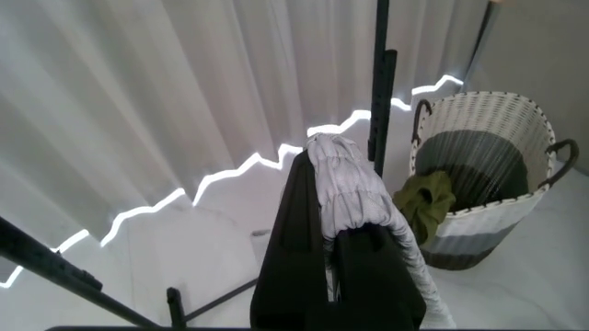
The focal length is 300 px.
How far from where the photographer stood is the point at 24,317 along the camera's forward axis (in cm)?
110.2

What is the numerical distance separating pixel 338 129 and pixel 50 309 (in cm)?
143.4

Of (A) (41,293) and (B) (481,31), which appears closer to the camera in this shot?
(A) (41,293)

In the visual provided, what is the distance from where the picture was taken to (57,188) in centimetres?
109.4

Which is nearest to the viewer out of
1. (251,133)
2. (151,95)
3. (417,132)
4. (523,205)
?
(523,205)

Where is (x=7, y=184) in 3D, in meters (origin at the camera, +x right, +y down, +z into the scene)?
(-0.995, 0.058, 1.024)

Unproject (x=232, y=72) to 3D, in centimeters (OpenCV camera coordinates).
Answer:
(-23.9, -36.9, 115.1)

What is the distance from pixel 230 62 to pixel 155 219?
0.763 m

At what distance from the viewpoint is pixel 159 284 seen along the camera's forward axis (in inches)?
44.38

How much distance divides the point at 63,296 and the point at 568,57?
2.127 metres

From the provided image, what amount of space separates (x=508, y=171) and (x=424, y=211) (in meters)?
0.530

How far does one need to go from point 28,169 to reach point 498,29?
1.926 m

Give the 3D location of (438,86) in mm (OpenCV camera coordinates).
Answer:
(824, -463, 1705)

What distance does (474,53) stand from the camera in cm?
149.3

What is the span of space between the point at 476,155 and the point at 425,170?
182mm

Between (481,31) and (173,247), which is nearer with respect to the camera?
(173,247)

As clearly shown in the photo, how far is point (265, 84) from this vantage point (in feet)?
4.060

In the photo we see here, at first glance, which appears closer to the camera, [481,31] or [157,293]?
[157,293]

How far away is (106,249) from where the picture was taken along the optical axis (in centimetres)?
125.7

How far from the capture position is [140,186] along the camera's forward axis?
128.7 cm

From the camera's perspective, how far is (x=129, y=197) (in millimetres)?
1307

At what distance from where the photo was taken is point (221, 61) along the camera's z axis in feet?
3.641

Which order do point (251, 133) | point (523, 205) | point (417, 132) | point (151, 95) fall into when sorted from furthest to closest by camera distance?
point (251, 133), point (151, 95), point (417, 132), point (523, 205)
